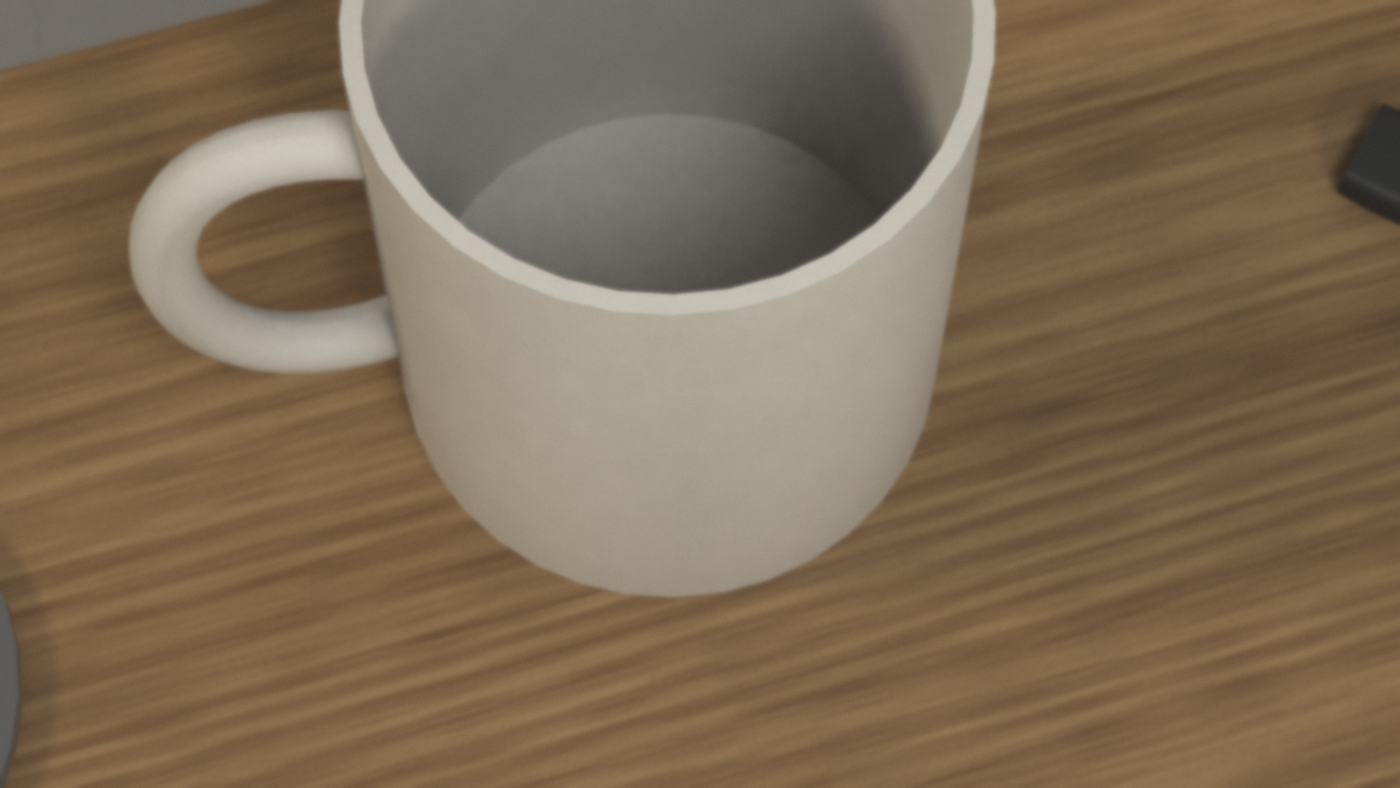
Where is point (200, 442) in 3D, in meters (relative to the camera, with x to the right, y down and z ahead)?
(-0.084, 0.008, 0.535)

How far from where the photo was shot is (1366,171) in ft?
1.796

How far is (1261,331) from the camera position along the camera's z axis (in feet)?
1.786

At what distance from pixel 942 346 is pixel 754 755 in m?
0.079

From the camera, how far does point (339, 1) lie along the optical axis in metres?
0.569

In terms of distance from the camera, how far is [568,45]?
52.6 cm

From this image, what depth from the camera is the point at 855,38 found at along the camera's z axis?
1.664 ft

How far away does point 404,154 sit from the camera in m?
0.498

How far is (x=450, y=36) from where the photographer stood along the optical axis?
0.496m

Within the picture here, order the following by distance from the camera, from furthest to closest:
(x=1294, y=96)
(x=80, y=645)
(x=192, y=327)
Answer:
(x=1294, y=96) > (x=80, y=645) > (x=192, y=327)

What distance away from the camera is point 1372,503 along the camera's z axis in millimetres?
532

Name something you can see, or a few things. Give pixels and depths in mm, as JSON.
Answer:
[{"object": "mug", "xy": [627, 200], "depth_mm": 549}]

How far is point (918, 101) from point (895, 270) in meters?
0.064

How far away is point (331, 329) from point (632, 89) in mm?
73

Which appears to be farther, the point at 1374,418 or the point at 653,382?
the point at 1374,418

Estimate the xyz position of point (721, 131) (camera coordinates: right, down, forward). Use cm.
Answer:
(0.4, -4.5, 55.4)

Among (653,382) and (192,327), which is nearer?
(653,382)

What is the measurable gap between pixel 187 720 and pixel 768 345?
5.28 inches
